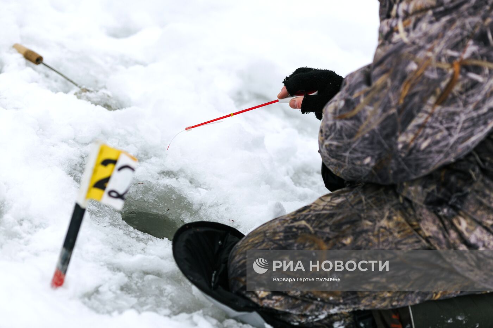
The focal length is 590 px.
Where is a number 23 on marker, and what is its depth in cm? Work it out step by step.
Location: (111, 176)
Edge pixels: (106, 204), (116, 149)
Size in the image = √((116 − 106)² + (204 − 149)²) = 56 px
True size ≈ 7.0 cm
Distance from the camera = focal length × true size / size in the image = 590 × 7.0 / 56 = 73.8 cm
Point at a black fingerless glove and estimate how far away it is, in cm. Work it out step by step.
Location: (313, 84)
Edge pixels: (282, 81), (338, 91)
Size in the image = √((338 − 282)² + (91 − 81)²) = 57 px
True size ≈ 9.4 cm
Distance from the camera = focal length × true size / size in the image = 590 × 9.4 / 57 = 97.3 cm
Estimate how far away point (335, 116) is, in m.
0.751
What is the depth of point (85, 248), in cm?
86.5
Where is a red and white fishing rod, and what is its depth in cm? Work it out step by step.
Location: (244, 110)
Edge pixels: (167, 146), (315, 91)
Size in the image = √((315 − 167)² + (146 − 91)²) = 158 px
True size ≈ 27.9 cm
Distance from the camera = focal length × true size / size in the image = 590 × 27.9 / 158 = 104.2 cm
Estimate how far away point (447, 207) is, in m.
0.731
